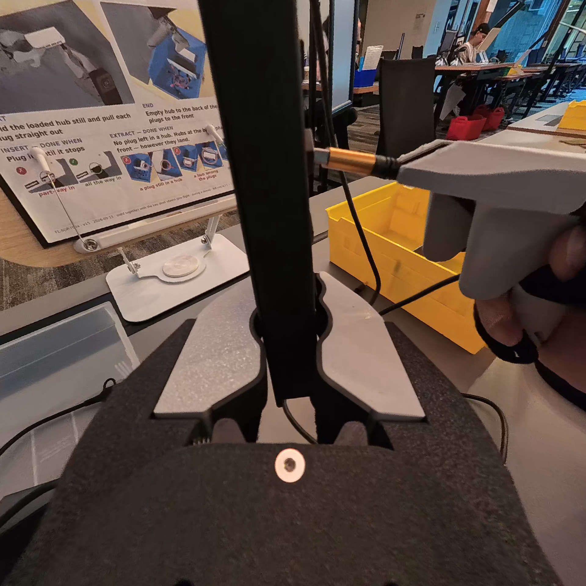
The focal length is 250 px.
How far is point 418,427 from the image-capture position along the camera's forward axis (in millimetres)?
61

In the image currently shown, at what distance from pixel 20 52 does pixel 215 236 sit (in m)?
0.335

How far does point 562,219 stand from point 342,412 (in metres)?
0.105

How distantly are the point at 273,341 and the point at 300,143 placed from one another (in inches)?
2.54

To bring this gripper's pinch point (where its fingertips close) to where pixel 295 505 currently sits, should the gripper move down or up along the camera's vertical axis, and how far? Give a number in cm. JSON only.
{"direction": "down", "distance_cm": 4.6}

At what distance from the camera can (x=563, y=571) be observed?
185 mm

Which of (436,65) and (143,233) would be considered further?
(436,65)

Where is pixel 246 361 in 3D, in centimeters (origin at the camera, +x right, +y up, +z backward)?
(-1.4, -2.1, -7.6)

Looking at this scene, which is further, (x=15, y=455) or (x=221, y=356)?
(x=15, y=455)

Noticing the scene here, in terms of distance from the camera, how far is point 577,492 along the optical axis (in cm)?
21.8

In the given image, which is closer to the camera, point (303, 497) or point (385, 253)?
point (303, 497)

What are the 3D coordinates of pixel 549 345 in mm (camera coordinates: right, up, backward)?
(135, -28, -129)

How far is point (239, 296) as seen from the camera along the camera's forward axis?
0.107 metres

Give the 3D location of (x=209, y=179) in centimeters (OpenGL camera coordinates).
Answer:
(-11.0, 15.1, -32.5)

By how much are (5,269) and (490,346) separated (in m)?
2.557

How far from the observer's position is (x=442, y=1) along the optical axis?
15.645 feet

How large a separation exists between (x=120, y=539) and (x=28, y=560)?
0.016 meters

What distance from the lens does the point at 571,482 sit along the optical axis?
0.732ft

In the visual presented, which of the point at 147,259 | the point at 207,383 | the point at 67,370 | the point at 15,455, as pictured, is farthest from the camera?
the point at 147,259

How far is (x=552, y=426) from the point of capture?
0.843 feet

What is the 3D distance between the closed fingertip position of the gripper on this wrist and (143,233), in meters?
0.231

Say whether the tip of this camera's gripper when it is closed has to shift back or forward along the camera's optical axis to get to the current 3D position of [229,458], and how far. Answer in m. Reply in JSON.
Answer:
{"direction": "back", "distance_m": 0.094}

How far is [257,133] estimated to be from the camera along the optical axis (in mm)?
61

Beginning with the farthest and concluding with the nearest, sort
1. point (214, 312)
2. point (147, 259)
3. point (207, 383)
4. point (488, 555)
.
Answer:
point (147, 259), point (214, 312), point (207, 383), point (488, 555)

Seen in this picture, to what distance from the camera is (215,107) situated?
12.38 inches

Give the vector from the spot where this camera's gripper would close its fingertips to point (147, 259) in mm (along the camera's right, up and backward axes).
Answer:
(-274, 55, -321)

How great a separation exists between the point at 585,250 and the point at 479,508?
9.4 centimetres
